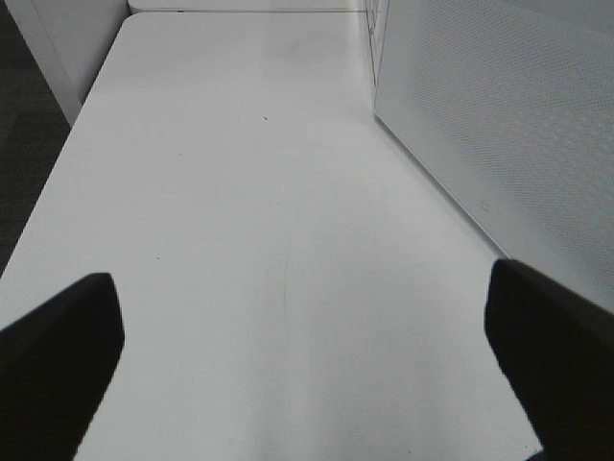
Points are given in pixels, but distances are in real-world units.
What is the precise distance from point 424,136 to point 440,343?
0.199m

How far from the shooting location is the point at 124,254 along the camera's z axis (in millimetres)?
428

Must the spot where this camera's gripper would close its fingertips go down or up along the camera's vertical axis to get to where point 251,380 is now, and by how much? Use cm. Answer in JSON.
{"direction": "down", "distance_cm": 9.5}

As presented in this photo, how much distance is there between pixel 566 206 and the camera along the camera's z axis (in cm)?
33.1

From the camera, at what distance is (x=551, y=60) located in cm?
30.4

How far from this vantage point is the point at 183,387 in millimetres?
350

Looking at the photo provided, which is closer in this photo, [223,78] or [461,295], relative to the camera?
[461,295]

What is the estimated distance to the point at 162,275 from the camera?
41.3 cm

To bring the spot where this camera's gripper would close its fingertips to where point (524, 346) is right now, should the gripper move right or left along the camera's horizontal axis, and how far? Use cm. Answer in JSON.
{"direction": "right", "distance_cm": 4.9}

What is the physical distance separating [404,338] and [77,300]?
31.0 centimetres

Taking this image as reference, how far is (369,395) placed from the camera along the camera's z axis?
344 millimetres

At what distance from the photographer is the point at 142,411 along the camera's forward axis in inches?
13.37

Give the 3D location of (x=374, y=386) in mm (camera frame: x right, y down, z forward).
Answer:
(51, 129, 348)

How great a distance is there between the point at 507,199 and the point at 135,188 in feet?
1.143

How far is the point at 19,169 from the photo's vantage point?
1.516 meters

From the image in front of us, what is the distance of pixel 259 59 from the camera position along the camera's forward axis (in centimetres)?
62.8

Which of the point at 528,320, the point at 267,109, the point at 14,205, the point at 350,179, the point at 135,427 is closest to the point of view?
the point at 528,320

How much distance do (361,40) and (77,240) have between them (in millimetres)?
441

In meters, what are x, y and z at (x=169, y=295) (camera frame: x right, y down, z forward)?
(-0.114, 0.072, 0.400)

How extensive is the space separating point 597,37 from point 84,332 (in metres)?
0.298

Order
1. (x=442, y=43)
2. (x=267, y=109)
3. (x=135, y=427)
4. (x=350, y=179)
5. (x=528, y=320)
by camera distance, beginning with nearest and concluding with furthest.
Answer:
(x=528, y=320) → (x=135, y=427) → (x=442, y=43) → (x=350, y=179) → (x=267, y=109)

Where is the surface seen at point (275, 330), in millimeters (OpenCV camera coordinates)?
(-23, 97, 377)

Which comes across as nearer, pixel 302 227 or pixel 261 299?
pixel 261 299

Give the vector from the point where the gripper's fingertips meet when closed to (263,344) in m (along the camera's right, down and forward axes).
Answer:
(-0.033, 0.073, 0.249)

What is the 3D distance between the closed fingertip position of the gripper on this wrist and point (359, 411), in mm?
246

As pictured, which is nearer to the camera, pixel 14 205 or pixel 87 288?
pixel 87 288

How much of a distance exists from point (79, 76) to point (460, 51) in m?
0.444
